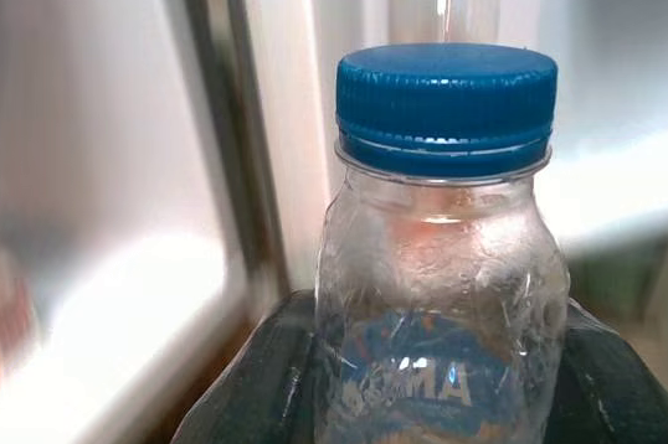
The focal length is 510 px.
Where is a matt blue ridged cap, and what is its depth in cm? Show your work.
Location: (426, 109)
Edges: (337, 111), (553, 111)
Span in the image = 553 - 337 = 216 px
Physical span ~ 2.7 cm
Distance = focal length * physical span / span in the image = 510 * 2.7 / 216 = 6.4 cm
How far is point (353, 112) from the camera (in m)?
0.063
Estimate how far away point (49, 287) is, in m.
0.313
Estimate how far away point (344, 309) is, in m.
0.073
